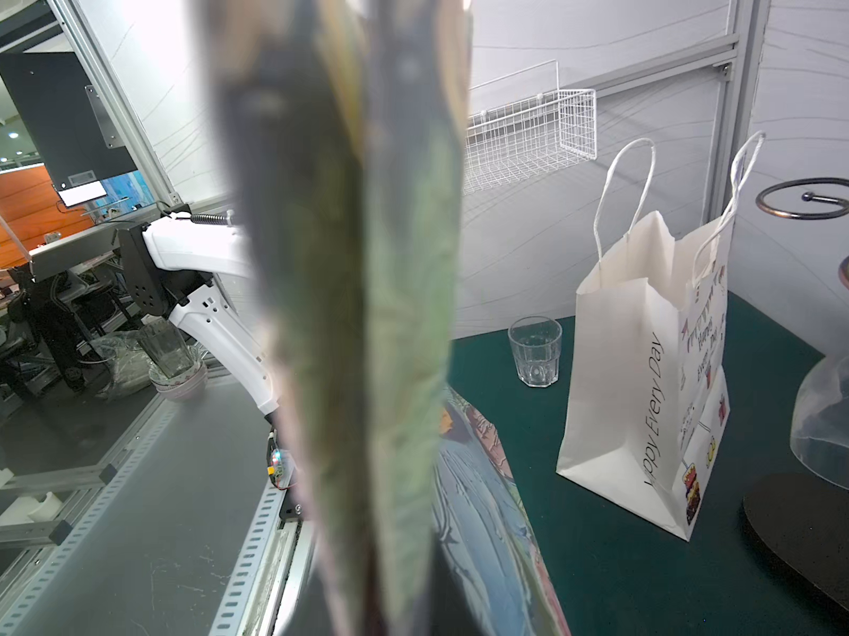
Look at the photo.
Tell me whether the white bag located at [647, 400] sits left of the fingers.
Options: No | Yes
No

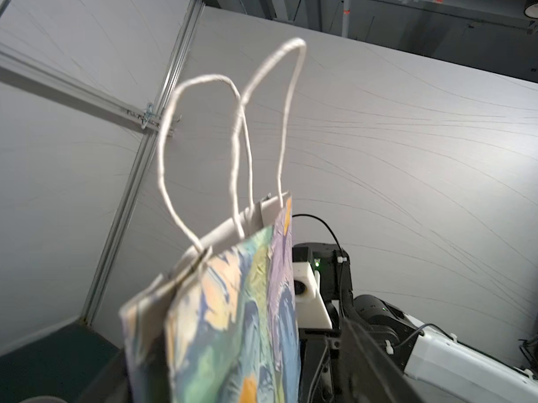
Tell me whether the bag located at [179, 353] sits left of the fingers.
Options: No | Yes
Yes

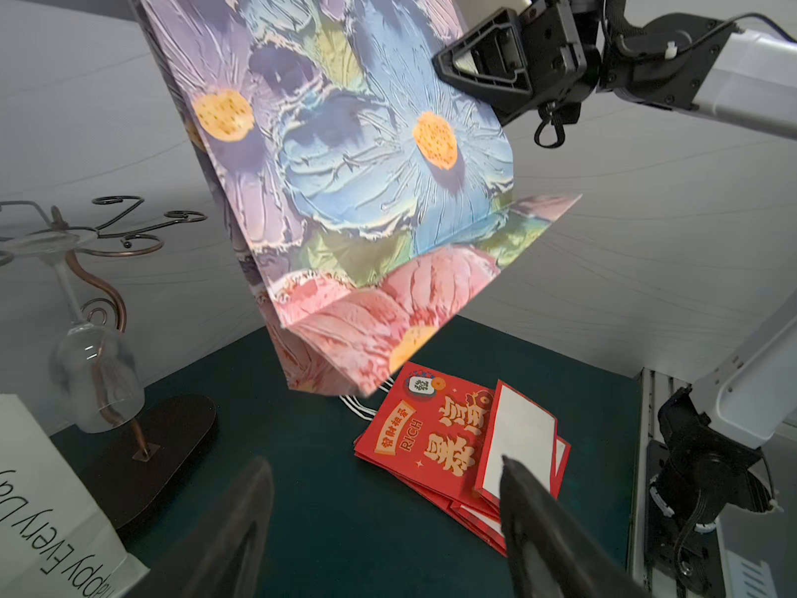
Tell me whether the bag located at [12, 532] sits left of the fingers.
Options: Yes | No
Yes

